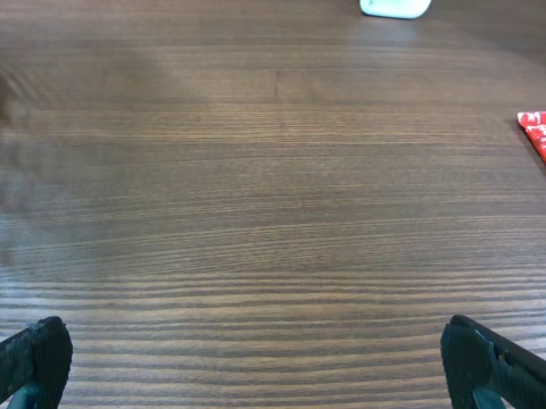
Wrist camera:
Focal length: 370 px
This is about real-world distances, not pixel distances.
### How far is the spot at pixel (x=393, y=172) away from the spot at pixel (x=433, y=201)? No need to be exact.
approx. 4 centimeters

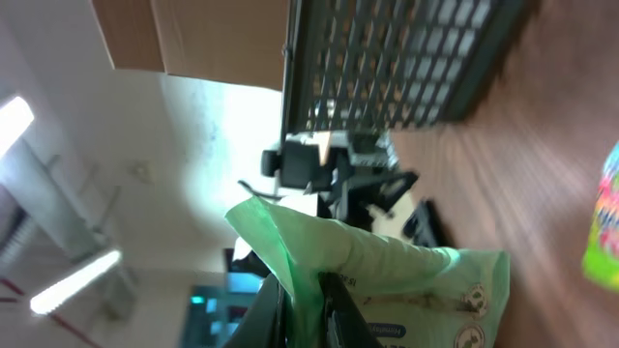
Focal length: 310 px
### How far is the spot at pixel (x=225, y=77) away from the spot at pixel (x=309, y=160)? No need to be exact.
approx. 193 centimeters

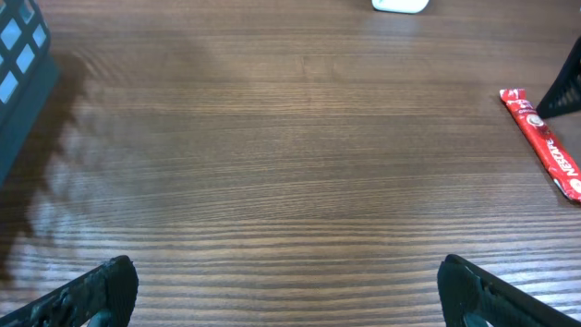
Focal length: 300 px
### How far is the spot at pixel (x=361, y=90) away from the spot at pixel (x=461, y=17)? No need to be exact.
approx. 27 centimeters

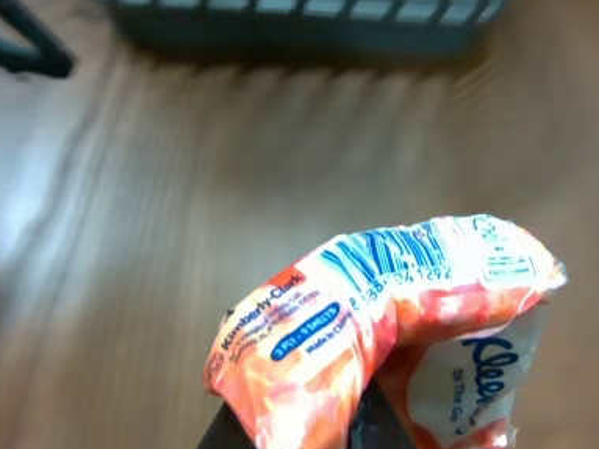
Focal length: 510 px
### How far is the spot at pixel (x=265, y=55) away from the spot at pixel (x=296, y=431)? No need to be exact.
approx. 39 centimeters

